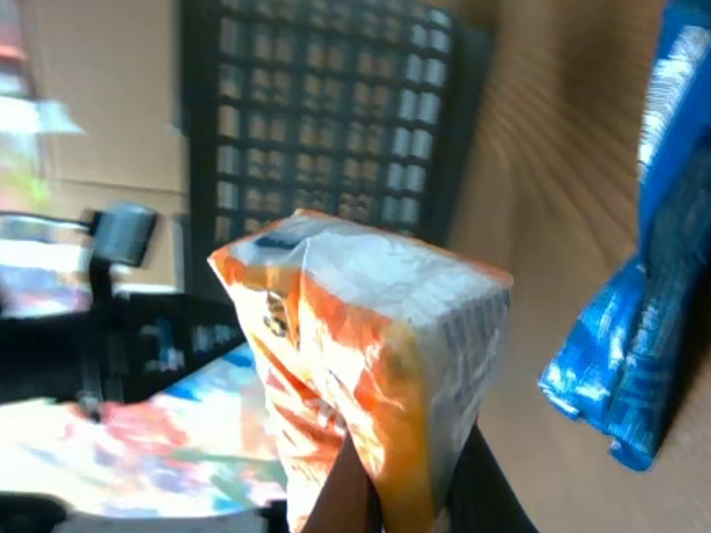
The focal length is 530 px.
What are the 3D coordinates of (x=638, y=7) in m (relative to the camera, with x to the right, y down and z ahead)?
(0.144, -0.132, 0.257)

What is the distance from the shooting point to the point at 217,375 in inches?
44.81

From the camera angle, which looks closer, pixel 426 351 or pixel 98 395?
pixel 426 351

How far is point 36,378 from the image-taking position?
35.0 cm

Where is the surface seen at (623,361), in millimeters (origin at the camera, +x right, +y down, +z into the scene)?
(105, 37, 198)

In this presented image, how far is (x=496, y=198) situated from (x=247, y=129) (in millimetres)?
232

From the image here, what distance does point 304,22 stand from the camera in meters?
0.460

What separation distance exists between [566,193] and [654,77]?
0.433 ft

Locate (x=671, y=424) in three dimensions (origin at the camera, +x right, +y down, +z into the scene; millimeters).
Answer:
(130, 65, 206)

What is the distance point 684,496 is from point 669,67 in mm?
163

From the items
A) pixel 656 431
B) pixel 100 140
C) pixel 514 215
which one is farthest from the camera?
pixel 100 140

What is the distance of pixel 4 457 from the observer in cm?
122.7

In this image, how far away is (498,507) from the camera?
6.2 cm

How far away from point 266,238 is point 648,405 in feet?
0.573

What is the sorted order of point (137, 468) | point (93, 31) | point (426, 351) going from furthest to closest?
point (137, 468), point (93, 31), point (426, 351)

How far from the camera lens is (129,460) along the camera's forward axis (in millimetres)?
1233

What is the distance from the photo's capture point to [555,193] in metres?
0.328

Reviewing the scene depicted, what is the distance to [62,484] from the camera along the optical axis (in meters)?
1.262

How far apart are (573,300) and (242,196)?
331mm

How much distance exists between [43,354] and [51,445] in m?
1.043

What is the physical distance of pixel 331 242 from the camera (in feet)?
0.323

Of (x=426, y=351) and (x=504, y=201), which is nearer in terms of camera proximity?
(x=426, y=351)
